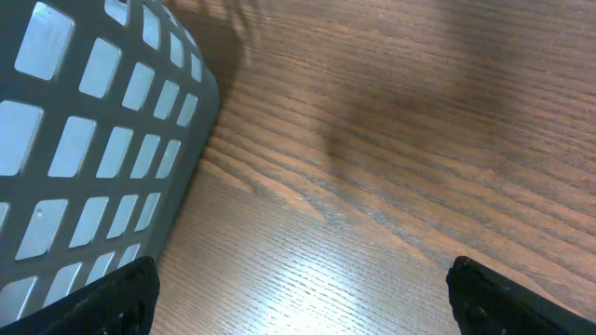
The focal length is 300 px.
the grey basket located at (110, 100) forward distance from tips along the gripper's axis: 53 millimetres.
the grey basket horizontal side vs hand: Left.
